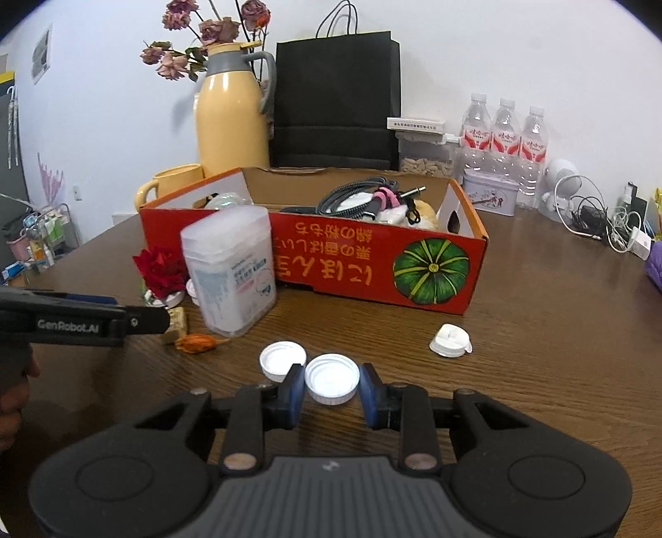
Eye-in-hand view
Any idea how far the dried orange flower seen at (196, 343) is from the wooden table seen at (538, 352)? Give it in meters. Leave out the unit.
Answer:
0.265
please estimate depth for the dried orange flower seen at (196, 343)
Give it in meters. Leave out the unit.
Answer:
0.206
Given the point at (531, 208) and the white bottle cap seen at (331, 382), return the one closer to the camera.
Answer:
white bottle cap seen at (331, 382)
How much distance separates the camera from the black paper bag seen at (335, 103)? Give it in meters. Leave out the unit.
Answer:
0.516
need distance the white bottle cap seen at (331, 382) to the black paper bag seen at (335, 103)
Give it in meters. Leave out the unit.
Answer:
0.567
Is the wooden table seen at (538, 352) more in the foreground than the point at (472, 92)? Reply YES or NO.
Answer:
YES
